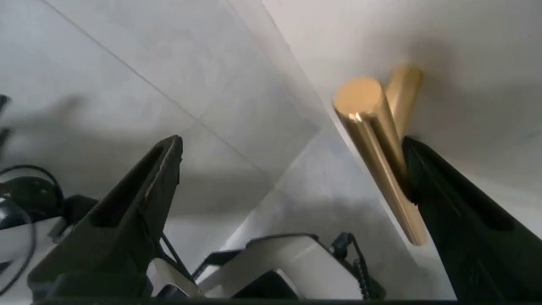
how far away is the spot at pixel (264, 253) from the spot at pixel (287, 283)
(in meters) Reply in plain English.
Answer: Around 0.103 metres, point to point.
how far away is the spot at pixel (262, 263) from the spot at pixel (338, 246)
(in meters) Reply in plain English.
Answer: Around 0.222 metres, point to point.
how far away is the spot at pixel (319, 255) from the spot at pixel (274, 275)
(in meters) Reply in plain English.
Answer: Around 0.140 metres, point to point.
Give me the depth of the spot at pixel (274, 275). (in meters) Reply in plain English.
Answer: The spot at pixel (274, 275) sits about 0.789 metres away.
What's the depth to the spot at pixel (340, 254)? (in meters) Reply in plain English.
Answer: Close to 0.791 metres.
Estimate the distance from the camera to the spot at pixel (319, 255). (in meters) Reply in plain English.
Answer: About 0.782 metres.
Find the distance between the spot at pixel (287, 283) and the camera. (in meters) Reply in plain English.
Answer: It's about 0.784 metres away.
